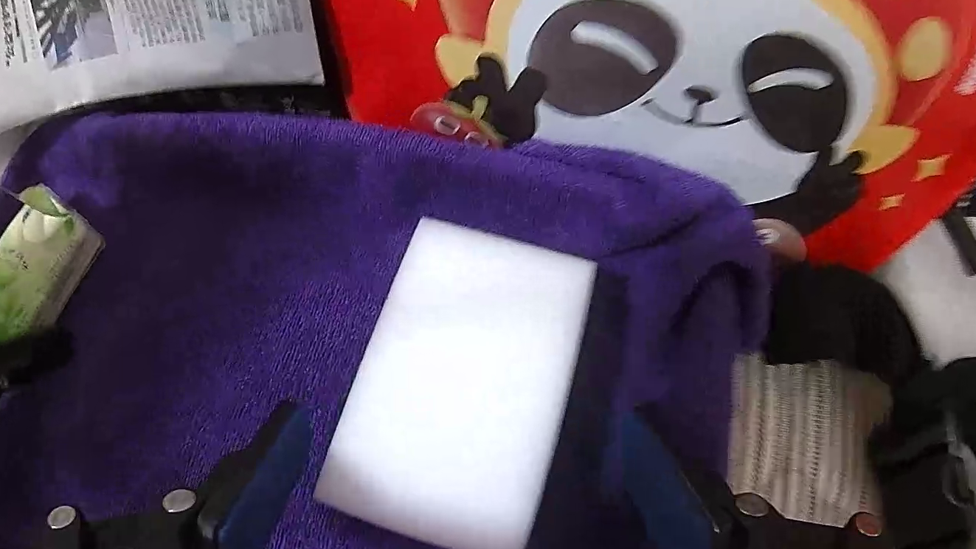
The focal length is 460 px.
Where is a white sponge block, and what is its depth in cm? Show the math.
Position in the image: (457, 384)
Opposite edges: (363, 357), (563, 419)
Span in pixels = sqrt((563 - 363)**2 + (419 - 357)**2) = 209 px
Physical span ~ 5.0 cm
Depth = focal length * physical span / span in pixels = 460 * 5.0 / 209 = 11.0 cm
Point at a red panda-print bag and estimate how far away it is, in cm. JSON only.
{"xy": [679, 7], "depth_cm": 8.4}
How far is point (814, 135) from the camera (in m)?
0.10
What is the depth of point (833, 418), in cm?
13.1
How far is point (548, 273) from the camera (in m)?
0.12
